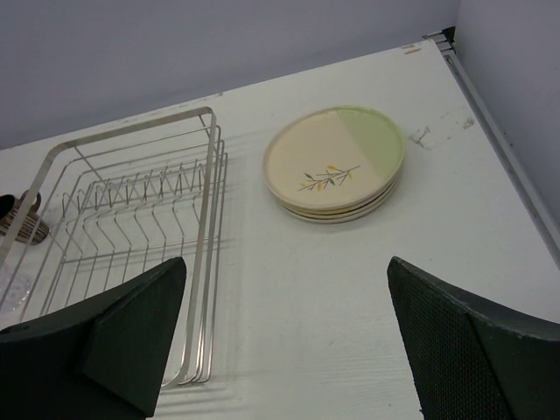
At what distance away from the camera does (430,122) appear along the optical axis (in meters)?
0.548

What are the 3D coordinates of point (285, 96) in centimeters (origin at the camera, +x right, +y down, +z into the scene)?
(-0.3, -23.5, 68.0)

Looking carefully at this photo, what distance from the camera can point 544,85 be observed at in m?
0.438

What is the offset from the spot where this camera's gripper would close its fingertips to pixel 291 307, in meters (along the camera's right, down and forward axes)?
(0.008, 0.099, 0.287)

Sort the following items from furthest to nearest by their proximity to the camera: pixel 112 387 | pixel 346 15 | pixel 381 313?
pixel 346 15 → pixel 381 313 → pixel 112 387

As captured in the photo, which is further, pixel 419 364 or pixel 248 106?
pixel 248 106

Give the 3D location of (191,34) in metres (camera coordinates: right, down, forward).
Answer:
(-0.190, -0.359, 0.676)

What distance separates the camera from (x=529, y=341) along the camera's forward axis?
6.1 cm

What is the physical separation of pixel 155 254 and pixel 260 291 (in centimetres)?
19.5

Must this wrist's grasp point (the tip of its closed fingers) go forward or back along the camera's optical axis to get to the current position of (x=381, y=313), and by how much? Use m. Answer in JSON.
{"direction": "forward", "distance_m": 0.254}

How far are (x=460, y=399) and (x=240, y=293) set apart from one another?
1.310 feet

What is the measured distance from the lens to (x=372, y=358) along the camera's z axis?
0.380 m

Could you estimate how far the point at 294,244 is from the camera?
1.597 feet

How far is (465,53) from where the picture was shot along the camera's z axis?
25.88 inches

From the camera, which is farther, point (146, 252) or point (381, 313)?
point (146, 252)

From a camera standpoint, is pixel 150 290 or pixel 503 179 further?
pixel 503 179

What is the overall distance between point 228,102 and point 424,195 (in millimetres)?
446

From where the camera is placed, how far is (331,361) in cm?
38.9

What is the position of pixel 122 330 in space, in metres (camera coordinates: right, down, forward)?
(-0.045, 0.031, 0.093)

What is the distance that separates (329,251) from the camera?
46.7 cm

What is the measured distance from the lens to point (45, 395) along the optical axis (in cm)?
6.6

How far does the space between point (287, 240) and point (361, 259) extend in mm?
109

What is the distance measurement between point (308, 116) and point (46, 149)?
64.4cm

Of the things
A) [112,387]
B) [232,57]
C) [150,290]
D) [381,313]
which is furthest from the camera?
[232,57]

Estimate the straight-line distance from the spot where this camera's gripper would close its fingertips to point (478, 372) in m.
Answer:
0.087

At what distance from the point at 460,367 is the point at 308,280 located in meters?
0.369

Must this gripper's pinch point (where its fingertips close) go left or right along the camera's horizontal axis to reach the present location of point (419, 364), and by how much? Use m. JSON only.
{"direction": "right", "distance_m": 0.045}
